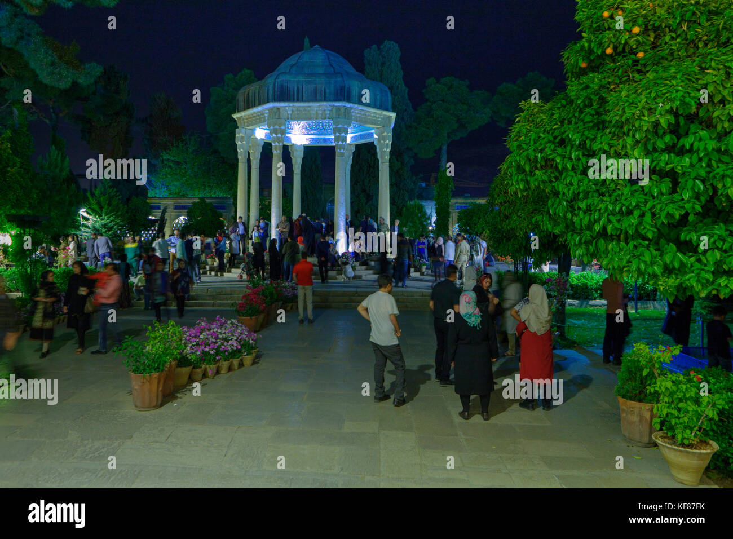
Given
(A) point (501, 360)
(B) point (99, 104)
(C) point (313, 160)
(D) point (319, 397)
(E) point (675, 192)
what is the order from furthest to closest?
1. (C) point (313, 160)
2. (B) point (99, 104)
3. (A) point (501, 360)
4. (D) point (319, 397)
5. (E) point (675, 192)

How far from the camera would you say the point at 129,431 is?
611 centimetres

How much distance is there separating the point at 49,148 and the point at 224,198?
11124 millimetres

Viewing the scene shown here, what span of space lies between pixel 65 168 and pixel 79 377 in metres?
27.5

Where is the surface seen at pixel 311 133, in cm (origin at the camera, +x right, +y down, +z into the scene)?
(-277, -685, 2697)

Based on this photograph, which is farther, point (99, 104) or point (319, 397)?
point (99, 104)

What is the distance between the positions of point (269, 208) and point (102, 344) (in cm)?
3485

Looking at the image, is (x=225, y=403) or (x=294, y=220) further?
(x=294, y=220)

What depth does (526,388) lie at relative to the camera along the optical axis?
706 centimetres

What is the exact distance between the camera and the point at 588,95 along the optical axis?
223 inches

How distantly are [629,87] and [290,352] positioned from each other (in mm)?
7294

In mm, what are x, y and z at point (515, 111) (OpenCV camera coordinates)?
(13981, -14827, 50250)

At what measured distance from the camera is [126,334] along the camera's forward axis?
1163 centimetres

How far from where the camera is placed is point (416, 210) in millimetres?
39062

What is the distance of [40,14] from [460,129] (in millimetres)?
36981

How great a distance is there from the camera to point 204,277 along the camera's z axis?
67.5ft

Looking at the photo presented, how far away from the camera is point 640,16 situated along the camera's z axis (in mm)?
5609

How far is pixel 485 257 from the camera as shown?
18000mm

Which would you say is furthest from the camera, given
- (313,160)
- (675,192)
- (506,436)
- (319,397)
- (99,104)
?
(313,160)

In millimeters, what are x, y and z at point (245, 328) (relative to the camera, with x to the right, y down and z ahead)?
(-2119, 1032, 9391)

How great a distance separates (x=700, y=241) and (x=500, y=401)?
3.58 m

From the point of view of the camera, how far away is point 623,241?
5301mm

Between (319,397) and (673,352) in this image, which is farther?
(319,397)
